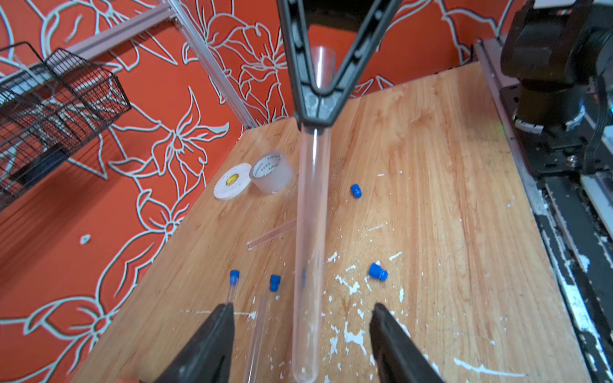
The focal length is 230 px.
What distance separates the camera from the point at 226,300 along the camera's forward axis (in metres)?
0.386

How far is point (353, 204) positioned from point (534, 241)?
221 mm

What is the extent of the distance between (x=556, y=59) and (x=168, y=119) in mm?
781

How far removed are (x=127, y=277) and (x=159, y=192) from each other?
206 mm

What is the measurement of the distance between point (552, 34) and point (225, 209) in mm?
594

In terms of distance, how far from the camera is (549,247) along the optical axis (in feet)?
0.804

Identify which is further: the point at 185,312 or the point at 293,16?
the point at 185,312

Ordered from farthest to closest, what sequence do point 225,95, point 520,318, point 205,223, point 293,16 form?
point 225,95, point 205,223, point 520,318, point 293,16

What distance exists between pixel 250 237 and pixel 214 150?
17.26 inches

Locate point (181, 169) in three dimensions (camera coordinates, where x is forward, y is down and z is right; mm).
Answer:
(677, -64, -372)

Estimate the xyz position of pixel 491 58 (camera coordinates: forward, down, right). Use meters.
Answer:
(0.478, -0.261, 0.386)

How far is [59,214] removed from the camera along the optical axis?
451 mm

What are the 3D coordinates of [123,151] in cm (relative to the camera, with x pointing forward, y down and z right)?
(54.9, -9.2, -44.8)

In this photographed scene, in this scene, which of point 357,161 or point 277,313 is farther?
point 357,161

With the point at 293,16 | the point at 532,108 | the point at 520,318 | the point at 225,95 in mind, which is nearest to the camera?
the point at 293,16

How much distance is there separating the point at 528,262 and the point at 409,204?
138 millimetres

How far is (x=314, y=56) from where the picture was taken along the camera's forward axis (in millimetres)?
97

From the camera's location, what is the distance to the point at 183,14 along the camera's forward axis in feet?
2.213

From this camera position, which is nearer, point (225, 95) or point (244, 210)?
point (244, 210)

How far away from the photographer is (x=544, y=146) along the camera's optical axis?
30.5 centimetres

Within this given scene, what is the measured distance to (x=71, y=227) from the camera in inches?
18.36

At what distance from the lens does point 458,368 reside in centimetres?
21.6

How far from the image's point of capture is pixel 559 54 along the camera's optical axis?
0.240m
